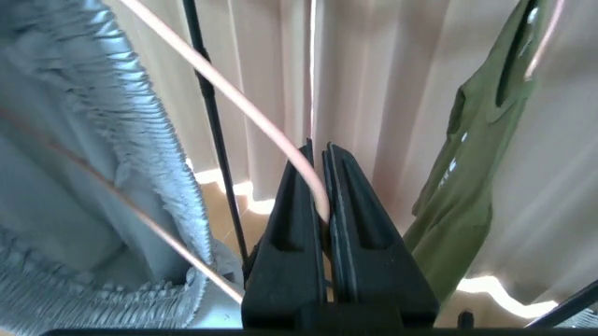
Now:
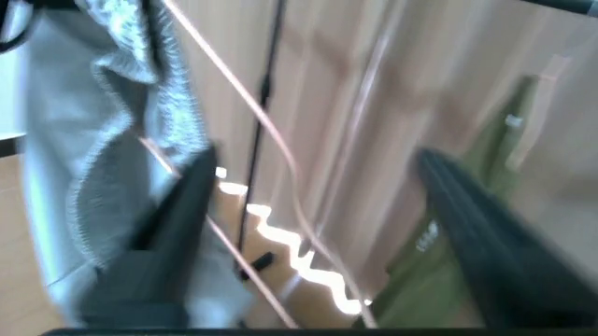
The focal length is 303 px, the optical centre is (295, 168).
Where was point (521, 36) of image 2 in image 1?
out of view
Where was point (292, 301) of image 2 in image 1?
hidden
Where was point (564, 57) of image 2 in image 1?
out of view
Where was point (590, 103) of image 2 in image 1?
out of view
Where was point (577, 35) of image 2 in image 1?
out of view
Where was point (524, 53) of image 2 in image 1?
out of view
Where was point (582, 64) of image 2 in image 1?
out of view
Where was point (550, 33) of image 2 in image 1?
out of view
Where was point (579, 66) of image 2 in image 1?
out of view
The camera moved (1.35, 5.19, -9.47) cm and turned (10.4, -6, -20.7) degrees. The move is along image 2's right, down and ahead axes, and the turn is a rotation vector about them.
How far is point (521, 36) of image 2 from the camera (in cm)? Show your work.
Match in image 1: out of view, so can't triangulate
Estimated depth ≈ 51.0 cm
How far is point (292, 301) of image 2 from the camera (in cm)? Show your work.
Match in image 1: hidden, so can't triangulate
Estimated depth ≈ 110.4 cm
